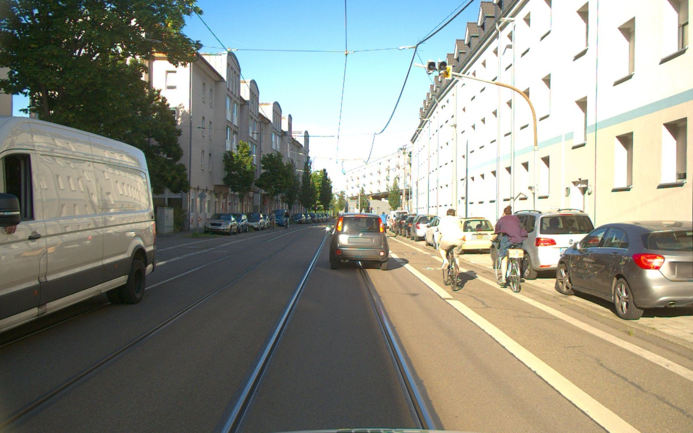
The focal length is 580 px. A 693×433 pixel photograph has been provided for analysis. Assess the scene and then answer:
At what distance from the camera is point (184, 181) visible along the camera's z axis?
3961 cm

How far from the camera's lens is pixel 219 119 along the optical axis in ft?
173

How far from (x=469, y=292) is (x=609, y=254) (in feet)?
10.3

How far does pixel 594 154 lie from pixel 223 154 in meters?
39.0

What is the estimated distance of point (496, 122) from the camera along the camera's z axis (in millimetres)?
31272

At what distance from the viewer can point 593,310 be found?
10094 mm

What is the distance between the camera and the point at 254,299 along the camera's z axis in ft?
34.1

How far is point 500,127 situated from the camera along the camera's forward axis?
29.7m

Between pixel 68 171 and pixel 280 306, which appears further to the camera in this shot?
pixel 280 306

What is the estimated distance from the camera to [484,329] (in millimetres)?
8112

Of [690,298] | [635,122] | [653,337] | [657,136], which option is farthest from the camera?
[635,122]

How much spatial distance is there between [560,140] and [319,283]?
42.2ft

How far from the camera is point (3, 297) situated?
5912 mm

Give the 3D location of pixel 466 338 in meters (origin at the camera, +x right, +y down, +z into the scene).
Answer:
(1.44, 1.52, 7.38)

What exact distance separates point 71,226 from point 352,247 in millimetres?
8935

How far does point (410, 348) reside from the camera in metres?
6.77

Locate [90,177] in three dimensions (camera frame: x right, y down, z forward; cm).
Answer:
(-360, -47, 801)

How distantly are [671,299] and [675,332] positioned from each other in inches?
24.9

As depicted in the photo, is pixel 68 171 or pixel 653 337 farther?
pixel 653 337

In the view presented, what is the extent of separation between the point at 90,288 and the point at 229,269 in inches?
323

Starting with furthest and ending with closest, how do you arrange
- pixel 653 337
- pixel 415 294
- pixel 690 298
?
pixel 415 294
pixel 690 298
pixel 653 337

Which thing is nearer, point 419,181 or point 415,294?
point 415,294

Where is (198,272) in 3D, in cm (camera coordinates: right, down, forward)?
(-390, 145, 1480)
